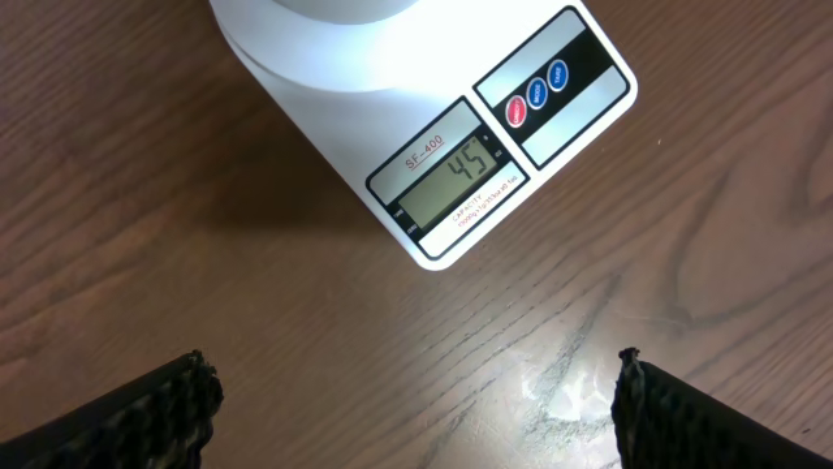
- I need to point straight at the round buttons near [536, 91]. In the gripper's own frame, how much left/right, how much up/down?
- 61 mm to the right, 43 mm up
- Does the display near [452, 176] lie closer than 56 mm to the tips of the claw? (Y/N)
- N
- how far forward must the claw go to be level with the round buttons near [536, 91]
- 157 mm
